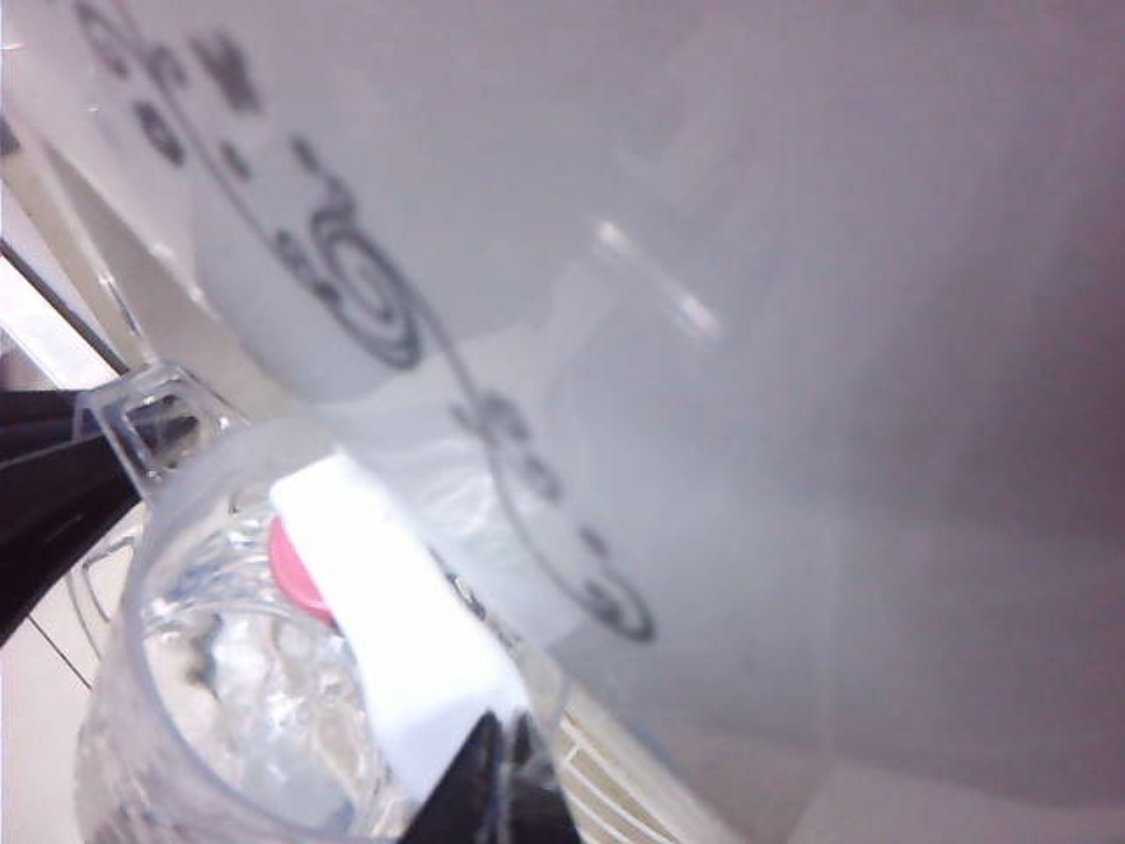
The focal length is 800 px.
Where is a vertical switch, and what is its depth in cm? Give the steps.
Pixel: (378, 607)
Edge pixels: (292, 475), (467, 737)
Size in pixels = sqrt((467 - 292)**2 + (737 - 475)**2) = 315 px
Real size ~ 4.1 cm
Depth = focal length * real size / size in pixels = 800 * 4.1 / 315 = 10.4 cm
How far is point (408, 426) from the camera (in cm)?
7.3
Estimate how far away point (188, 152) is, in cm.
6.9
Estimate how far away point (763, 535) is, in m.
0.045
